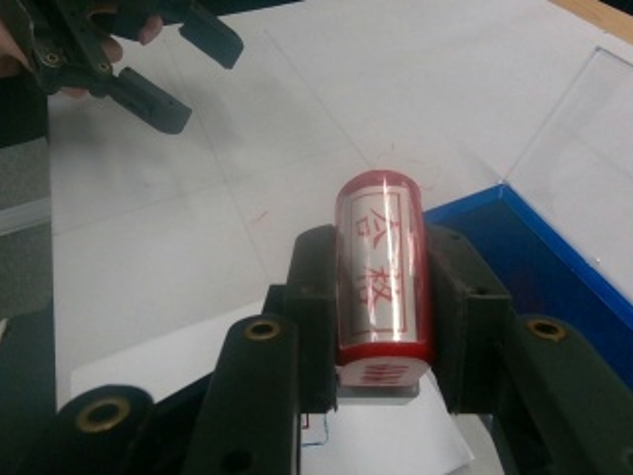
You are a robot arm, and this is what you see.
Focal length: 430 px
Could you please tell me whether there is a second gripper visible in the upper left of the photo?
Yes, part of another dark gripper is visible in the upper left.
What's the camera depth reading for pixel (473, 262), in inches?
3.2
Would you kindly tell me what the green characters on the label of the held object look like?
The characters on the label are actually red rather than green, and they look like Chinese characters.
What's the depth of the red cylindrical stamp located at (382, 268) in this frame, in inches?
3.3
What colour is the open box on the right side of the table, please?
It is blue.
